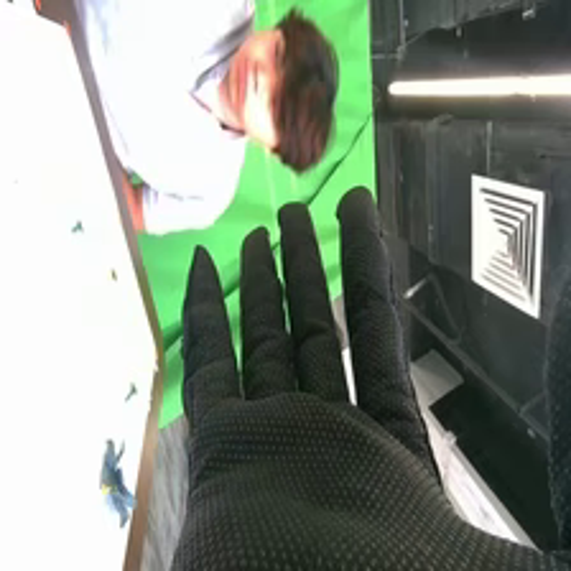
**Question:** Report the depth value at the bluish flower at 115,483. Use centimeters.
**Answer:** 27.3

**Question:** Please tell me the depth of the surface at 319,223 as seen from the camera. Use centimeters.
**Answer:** 152.8

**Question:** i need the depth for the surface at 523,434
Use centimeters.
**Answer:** 250.8

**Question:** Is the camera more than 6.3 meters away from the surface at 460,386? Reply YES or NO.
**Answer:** NO

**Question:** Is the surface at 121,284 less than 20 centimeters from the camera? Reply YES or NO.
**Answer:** NO

